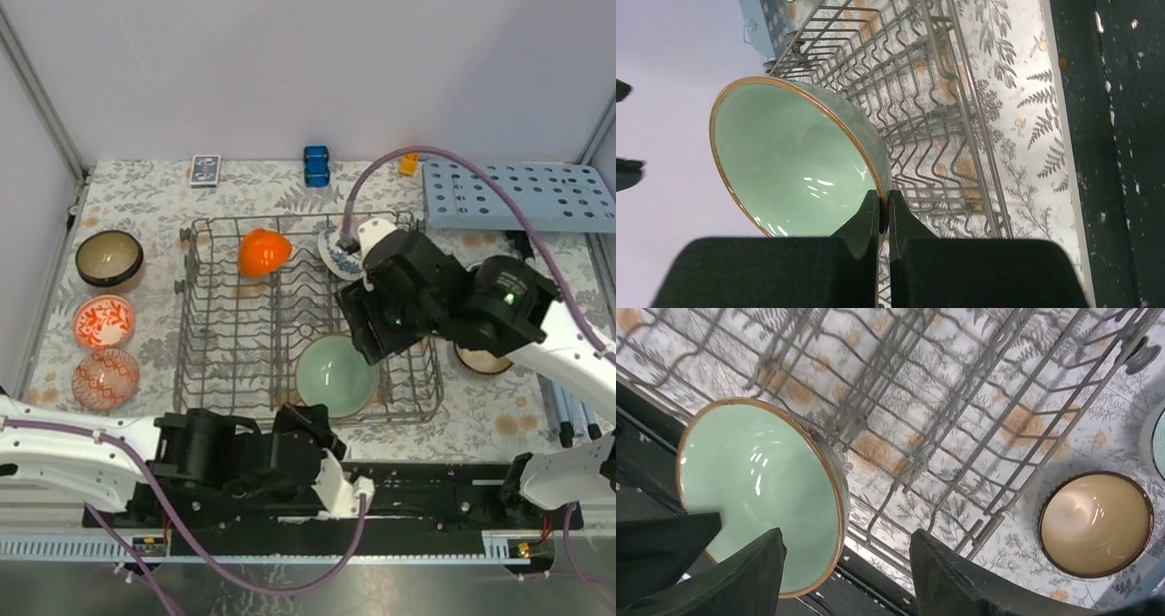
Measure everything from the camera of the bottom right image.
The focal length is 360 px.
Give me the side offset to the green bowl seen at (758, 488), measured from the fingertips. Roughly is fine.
Something like 6 centimeters left.
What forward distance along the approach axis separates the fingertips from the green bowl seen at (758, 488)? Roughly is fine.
Something like 8 centimeters.
